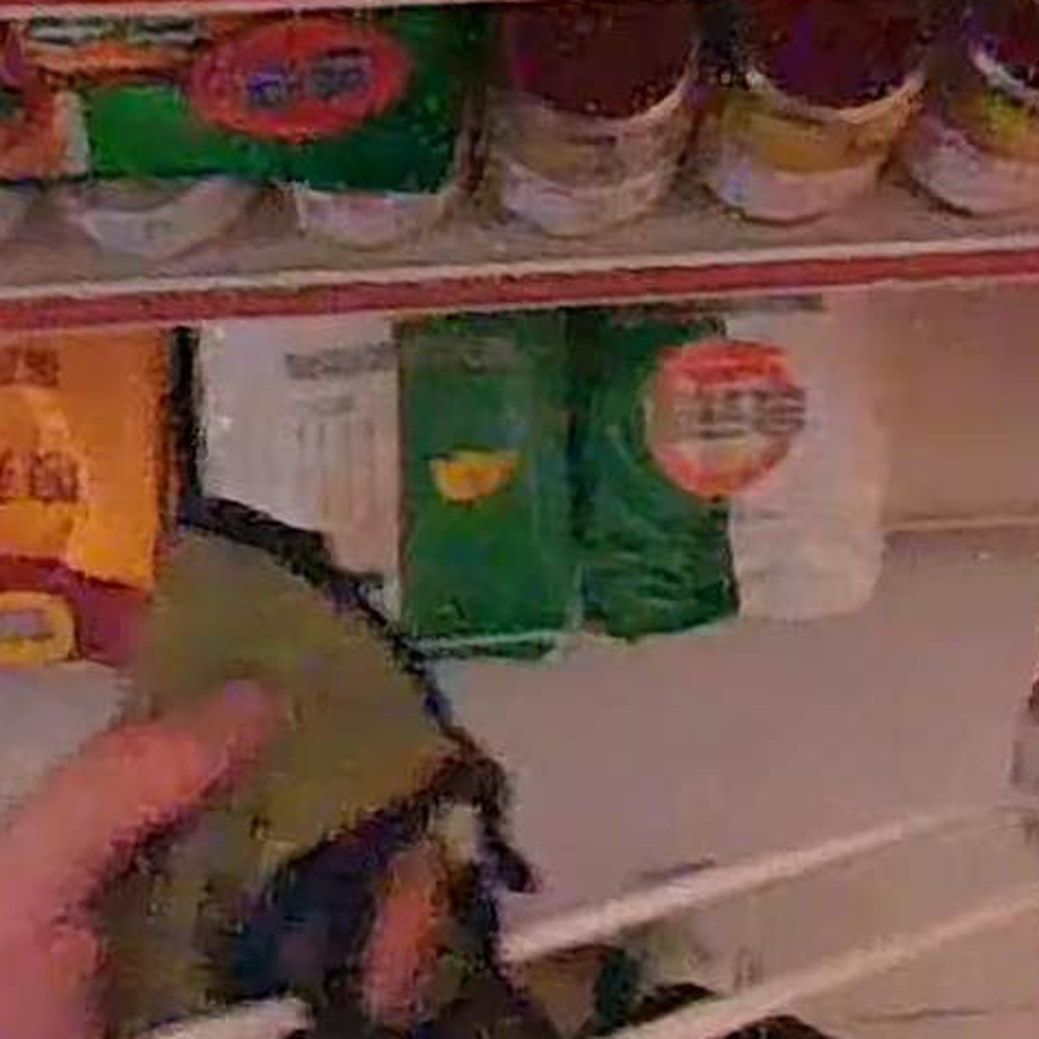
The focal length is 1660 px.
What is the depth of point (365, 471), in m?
1.17
